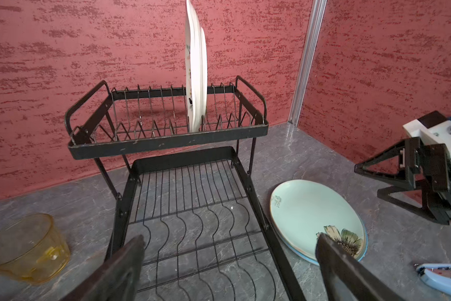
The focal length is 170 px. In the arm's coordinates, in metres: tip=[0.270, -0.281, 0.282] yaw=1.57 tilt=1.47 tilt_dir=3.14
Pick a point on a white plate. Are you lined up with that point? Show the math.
White plate: pixel (307, 207)
Going straight down, the gripper lands: below the picture
Error right in the picture ≈ 0.208 m
Error up in the picture ≈ 0.236 m
Picture right, in the arm's axes = (cos(yaw), sin(yaw)) = (cos(1.57), sin(1.57)) = (0.001, 1.000)
Picture up, in the arm's axes = (-sin(yaw), cos(yaw)) = (-1.000, 0.001)
Move = error right · picture right + error up · picture up = 0.208 · (0.001, 1.000) + 0.236 · (-1.000, 0.001) = (-0.236, 0.208) m
New position = tip + move = (0.270, -0.281) + (-0.236, 0.208) = (0.034, -0.073) m
Length of the move = √((-0.236)² + 0.208²) = 0.315 m
Lined up (within 0.02 m)? 0.315 ≥ 0.02, so no
